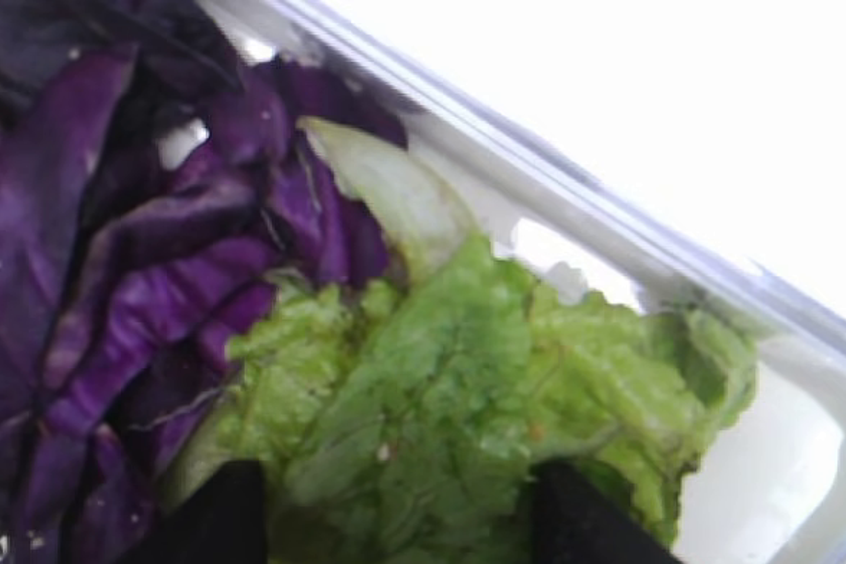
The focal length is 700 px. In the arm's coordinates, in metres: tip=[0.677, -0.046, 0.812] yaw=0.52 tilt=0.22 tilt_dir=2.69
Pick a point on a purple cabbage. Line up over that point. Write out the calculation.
Purple cabbage: at (97, 288)
Spot straight below the gripper: (400, 517)
Gap right in the picture ~ -0.055 m
Gap up in the picture ~ 0.037 m
Picture right, in the arm's axes = (cos(yaw), sin(yaw)) = (cos(0.52), sin(0.52)) = (0.868, 0.497)
Picture up, in the arm's axes = (-sin(yaw), cos(yaw)) = (-0.497, 0.868)
Move = gap right * picture right + gap up * picture up = -0.055 * (0.868, 0.497) + 0.037 * (-0.497, 0.868) = (-0.066, 0.005) m
New position = tip + move = (0.677, -0.046) + (-0.066, 0.005) = (0.611, -0.041) m
Length of the move = sqrt((-0.066)**2 + 0.005**2) = 0.066 m
Lined up before moving (within 0.02 m)? 0.066 >= 0.02, so no
